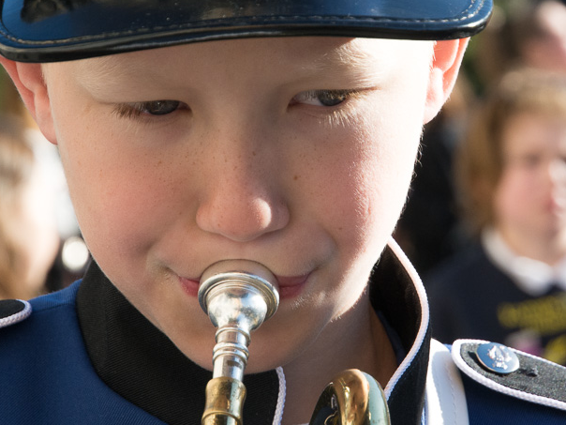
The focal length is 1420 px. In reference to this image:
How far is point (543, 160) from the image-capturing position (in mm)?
5121

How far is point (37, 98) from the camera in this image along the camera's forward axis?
1.53 metres

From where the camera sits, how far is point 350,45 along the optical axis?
4.45 ft

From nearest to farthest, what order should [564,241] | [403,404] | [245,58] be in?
[245,58] < [403,404] < [564,241]

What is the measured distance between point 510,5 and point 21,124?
2075cm

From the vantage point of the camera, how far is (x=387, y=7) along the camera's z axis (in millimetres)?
1334

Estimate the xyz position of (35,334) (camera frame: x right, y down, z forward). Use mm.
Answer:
(-295, 145, 1699)

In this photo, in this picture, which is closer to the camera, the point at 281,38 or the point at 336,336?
the point at 281,38

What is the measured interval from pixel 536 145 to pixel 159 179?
3916mm

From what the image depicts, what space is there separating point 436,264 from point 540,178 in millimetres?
1437

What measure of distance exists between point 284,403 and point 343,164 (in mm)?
344

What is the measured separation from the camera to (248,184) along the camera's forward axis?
4.28ft

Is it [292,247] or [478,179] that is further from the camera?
[478,179]

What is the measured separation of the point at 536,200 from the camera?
5.05m

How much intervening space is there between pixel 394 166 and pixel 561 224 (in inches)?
149

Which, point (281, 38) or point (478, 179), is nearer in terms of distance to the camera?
point (281, 38)

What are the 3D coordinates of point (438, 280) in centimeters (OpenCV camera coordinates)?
(57, 25, 525)

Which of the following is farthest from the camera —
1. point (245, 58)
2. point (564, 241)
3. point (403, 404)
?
point (564, 241)

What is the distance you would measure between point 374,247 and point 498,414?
0.38 metres

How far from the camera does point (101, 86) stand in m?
1.34

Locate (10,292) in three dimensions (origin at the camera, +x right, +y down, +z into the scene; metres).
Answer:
(-0.74, 0.22, 3.88)

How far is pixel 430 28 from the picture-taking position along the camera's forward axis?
1.34 m

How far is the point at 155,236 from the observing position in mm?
1375
